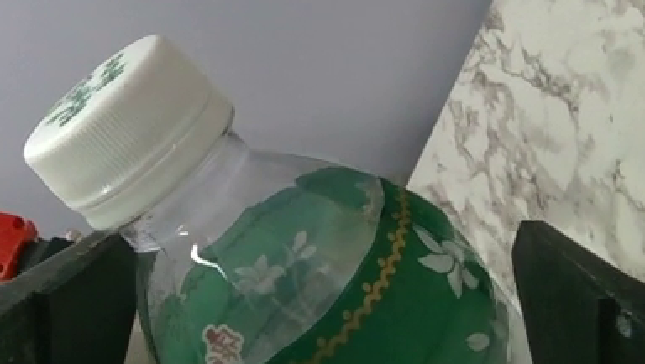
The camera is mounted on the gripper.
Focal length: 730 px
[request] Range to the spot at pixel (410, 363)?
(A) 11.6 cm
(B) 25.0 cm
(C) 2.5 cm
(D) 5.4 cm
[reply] A
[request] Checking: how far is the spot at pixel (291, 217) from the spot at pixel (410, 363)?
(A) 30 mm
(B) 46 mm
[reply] A
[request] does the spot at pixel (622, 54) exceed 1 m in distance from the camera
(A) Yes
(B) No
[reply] B
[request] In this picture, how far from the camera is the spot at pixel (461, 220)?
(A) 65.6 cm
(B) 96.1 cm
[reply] A
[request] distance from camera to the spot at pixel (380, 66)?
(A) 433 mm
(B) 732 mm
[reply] B
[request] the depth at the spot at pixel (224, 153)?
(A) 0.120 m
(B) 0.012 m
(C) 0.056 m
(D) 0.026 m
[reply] A
